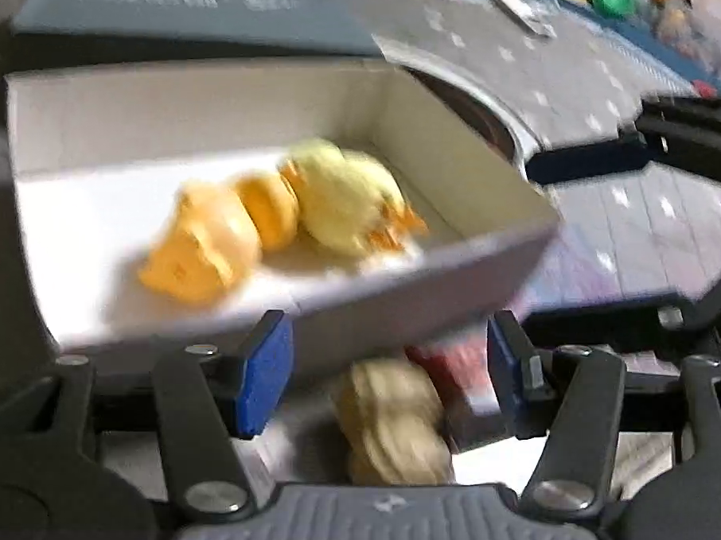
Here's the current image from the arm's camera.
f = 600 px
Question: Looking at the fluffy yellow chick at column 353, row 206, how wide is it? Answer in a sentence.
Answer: Edge to edge, the fluffy yellow chick at column 353, row 206 spans 5.9 cm.

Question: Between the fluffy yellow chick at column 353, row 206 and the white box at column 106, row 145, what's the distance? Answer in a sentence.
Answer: The 3D distance between the fluffy yellow chick at column 353, row 206 and the white box at column 106, row 145 comes to 16.3 cm.

